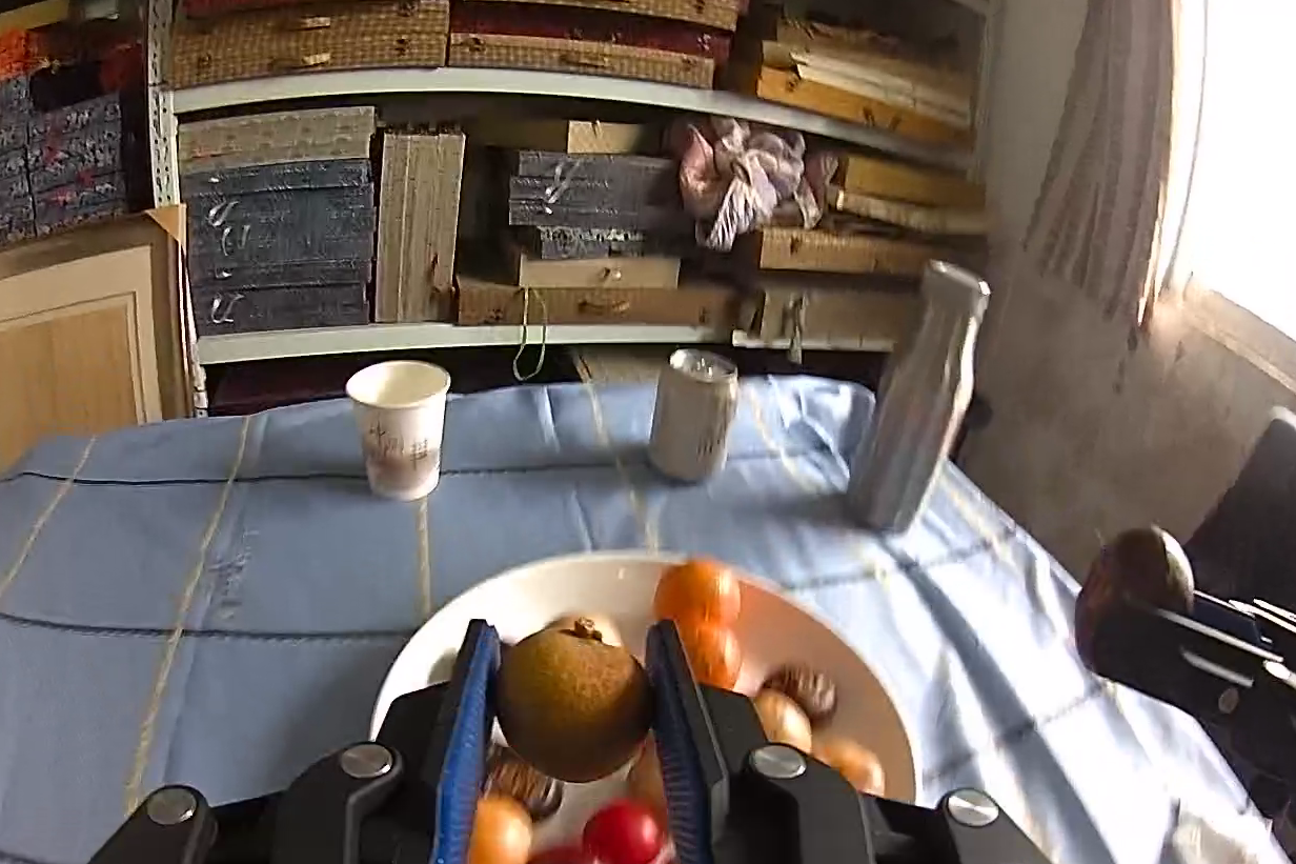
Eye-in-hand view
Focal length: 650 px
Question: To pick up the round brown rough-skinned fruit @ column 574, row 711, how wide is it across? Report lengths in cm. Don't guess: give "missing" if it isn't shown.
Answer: 2.8

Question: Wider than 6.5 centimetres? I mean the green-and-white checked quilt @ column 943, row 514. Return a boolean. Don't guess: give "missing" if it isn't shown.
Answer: missing

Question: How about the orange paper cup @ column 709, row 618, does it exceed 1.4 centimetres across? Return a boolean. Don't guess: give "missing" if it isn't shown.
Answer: missing

